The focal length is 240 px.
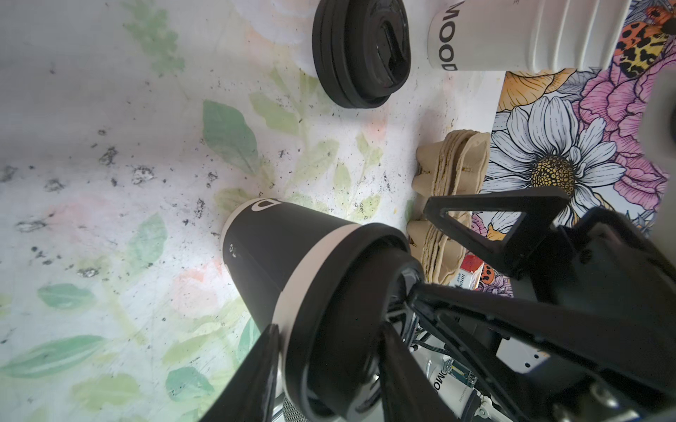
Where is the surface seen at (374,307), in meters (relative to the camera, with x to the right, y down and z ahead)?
(0.016, 0.036, 0.088)

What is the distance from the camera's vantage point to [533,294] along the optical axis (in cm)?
14.6

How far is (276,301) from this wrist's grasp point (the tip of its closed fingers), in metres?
0.03

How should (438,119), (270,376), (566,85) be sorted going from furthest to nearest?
(566,85), (438,119), (270,376)

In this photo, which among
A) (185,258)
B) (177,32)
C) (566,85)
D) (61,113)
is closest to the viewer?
(61,113)

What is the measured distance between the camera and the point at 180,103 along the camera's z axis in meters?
0.14

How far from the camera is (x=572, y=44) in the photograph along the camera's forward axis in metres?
0.21

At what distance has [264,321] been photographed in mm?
112

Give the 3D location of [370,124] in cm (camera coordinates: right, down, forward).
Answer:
(4.4, -8.2, 25.7)

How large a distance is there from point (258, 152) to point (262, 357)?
135 mm

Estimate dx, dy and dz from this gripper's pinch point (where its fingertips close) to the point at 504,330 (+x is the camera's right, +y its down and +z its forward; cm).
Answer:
(7.1, -0.2, 0.2)

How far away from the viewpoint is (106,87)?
0.12 meters

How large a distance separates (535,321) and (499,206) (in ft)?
0.27

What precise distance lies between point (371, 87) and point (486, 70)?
18.2 centimetres

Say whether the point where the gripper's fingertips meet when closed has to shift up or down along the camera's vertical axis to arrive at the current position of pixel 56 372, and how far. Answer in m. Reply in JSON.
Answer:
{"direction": "down", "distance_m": 0.036}

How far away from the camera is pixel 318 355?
3.47 inches

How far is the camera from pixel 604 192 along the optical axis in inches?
19.93

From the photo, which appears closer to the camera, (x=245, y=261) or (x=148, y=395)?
(x=245, y=261)

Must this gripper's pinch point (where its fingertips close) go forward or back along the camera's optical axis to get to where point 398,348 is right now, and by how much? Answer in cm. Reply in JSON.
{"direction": "back", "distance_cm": 1.8}

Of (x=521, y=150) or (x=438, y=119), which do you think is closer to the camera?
(x=438, y=119)

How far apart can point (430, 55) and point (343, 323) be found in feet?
1.07

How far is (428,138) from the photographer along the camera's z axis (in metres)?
0.35

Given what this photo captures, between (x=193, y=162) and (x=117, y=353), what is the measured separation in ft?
0.40

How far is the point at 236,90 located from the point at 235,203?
0.07 m

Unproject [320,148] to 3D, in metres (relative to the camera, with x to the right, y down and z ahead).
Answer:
(-0.009, -0.048, 0.217)

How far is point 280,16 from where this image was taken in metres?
0.17
